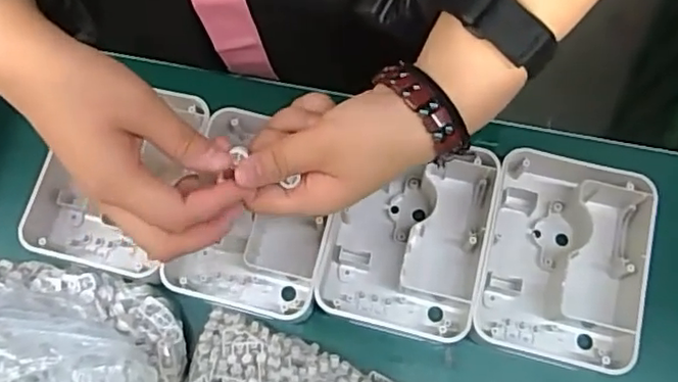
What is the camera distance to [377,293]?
0.424m

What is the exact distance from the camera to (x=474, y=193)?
43.9 cm

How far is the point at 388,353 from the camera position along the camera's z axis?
425mm

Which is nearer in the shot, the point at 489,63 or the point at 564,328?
the point at 489,63

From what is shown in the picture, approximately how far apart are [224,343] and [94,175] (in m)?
0.157

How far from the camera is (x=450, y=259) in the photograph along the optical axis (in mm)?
425

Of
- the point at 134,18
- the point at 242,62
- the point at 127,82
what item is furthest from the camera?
the point at 242,62

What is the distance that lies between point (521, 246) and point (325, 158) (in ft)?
0.629

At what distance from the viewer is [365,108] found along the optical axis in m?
0.314

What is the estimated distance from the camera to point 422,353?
1.388 feet

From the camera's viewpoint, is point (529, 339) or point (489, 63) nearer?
point (489, 63)

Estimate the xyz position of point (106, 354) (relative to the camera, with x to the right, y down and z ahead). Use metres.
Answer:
(-0.134, 0.095, 0.368)

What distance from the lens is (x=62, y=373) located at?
0.371m

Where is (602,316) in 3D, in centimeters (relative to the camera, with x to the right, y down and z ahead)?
(17.2, 8.1, 41.3)

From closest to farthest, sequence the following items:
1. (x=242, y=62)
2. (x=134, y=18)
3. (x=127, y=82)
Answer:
(x=127, y=82) → (x=134, y=18) → (x=242, y=62)

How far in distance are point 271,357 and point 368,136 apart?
0.529 feet

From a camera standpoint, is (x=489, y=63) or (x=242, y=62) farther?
(x=242, y=62)

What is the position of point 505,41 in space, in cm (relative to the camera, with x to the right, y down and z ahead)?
(7.9, -7.1, 30.0)

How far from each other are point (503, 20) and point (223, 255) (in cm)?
24.1

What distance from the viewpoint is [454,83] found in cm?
31.1

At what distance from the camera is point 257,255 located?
429 millimetres

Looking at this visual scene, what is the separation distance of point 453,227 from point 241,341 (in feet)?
0.525

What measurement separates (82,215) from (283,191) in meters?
0.193
